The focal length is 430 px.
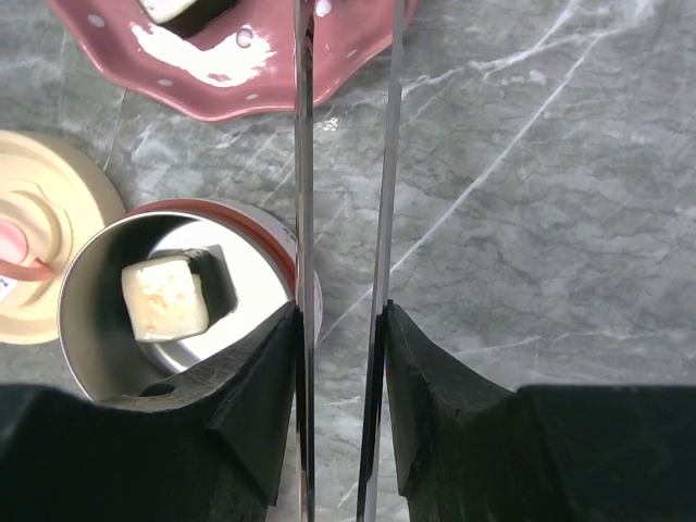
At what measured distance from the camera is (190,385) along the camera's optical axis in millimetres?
77

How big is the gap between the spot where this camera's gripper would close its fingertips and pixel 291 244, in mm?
67

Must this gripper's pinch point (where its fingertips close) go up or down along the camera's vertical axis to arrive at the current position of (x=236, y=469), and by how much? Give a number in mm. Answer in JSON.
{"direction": "down", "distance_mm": 18}

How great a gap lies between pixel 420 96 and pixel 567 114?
73 millimetres

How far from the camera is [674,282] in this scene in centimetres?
22.1

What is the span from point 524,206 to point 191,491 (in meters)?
0.202

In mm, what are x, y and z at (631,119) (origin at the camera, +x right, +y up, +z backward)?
(135, 68, -208)

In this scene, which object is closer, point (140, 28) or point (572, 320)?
point (140, 28)

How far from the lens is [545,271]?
0.225m

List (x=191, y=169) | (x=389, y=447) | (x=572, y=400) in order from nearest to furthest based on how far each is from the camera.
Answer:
(x=572, y=400) < (x=191, y=169) < (x=389, y=447)

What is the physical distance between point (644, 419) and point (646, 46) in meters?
0.234

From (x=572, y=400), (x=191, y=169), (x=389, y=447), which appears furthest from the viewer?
(x=389, y=447)

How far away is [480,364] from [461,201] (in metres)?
0.091

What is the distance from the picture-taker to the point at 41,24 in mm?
219

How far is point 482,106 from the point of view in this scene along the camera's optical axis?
0.212 m

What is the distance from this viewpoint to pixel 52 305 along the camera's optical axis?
236 millimetres

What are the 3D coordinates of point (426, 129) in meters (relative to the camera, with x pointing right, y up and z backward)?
(0.036, 0.065, -0.216)

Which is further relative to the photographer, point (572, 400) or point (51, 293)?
point (51, 293)

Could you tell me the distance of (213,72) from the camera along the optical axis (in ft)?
0.690

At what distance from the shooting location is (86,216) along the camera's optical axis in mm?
223

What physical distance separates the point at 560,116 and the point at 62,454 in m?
0.231

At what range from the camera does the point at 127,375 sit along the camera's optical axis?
0.215 meters

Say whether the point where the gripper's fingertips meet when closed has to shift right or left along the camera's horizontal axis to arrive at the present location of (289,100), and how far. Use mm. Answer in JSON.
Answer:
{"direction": "left", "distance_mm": 25}

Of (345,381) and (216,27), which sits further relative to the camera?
(345,381)

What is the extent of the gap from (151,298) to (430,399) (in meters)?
0.183

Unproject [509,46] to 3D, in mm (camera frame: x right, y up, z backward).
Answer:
(74, 103, -205)

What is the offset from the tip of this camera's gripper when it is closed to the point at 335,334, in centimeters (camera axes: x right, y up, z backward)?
(-0.6, -2.4, -9.1)
